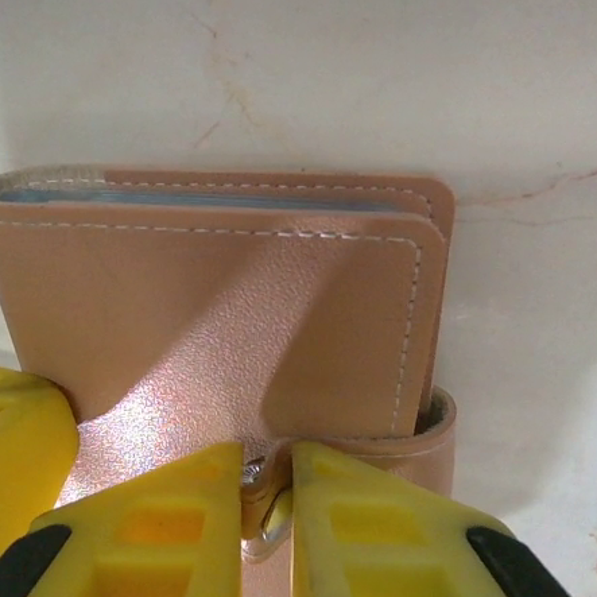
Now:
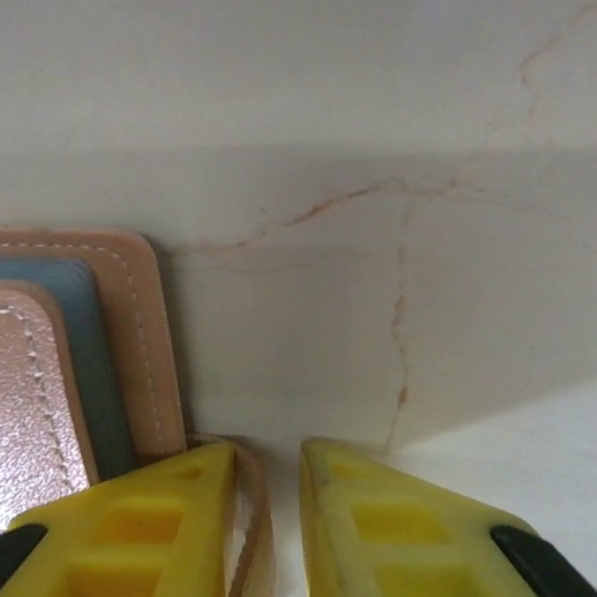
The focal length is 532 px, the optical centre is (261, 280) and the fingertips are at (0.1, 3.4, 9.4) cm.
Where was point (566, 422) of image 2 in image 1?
out of view
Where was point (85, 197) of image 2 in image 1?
[380, 146]
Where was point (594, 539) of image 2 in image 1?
out of view
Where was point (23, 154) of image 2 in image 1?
[327, 102]
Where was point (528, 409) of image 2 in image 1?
out of view
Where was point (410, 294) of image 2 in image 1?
out of view
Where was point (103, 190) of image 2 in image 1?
[400, 140]
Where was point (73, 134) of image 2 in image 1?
[384, 83]
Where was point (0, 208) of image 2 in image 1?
[289, 154]
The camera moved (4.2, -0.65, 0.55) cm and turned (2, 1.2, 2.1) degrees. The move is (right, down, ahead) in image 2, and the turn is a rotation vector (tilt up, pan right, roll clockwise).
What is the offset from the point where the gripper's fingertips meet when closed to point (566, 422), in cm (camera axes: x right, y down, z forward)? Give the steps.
In image 1: out of view, so can't triangulate
Depth by eye ~ 8.2 cm
Right of the camera = (x - centre x) * depth / focal length = (566 - 261) * 8.2 / 532 = 4.7 cm
Down from the camera = (y - centre y) * depth / focal length = (422 - 280) * 8.2 / 532 = 2.2 cm
From the fingertips = (right, down, depth) - fingertips = (4.7, 2.2, 8.2) - (0.1, 3.4, 9.4) = (4.6, -1.2, -1.2) cm
Between the fingers? maybe
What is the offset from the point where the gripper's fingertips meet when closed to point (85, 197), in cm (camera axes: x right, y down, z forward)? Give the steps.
In image 1: (380, 146)
Lens distortion: small
Without the rotation = (380, 146) rotated by (-2, -1.2, -2.1) degrees = (363, 162)
Shift in x = 363 - 85 = 278 px
Pixels from centre = 363 - 261 = 102 px
Depth = (focal length * move right - pixels from centre * move ahead) / shift = (532 * 4.2 - 102 * 0.55) / 278 = (2234.4 - 56.1) / 278 = 2178.3 / 278 = 7.8 cm
Right of the camera = (x - centre x) * depth / focal length = (85 - 261) * 7.8 / 532 = -2.6 cm
Down from the camera = (y - centre y) * depth / focal length = (197 - 280) * 7.8 / 532 = -1.2 cm
From the fingertips = (right, down, depth) - fingertips = (-2.6, -1.2, 7.8) - (0.1, 3.4, 9.4) = (-2.7, -4.6, -1.6) cm
Between the fingers? no
